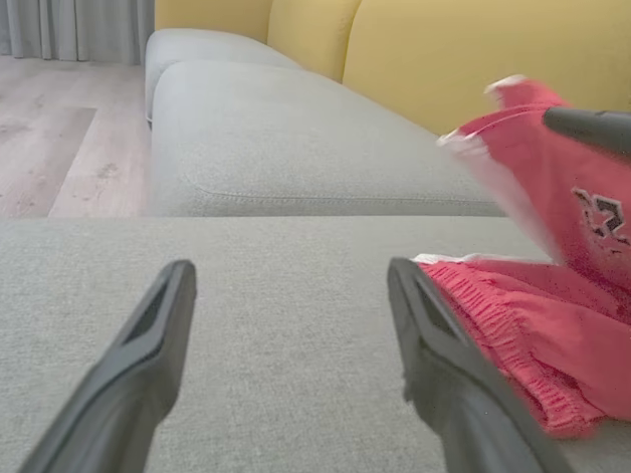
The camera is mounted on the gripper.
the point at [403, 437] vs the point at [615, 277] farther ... point at [615, 277]
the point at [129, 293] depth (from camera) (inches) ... 11.8
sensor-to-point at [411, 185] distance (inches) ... 27.9
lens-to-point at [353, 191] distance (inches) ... 26.4
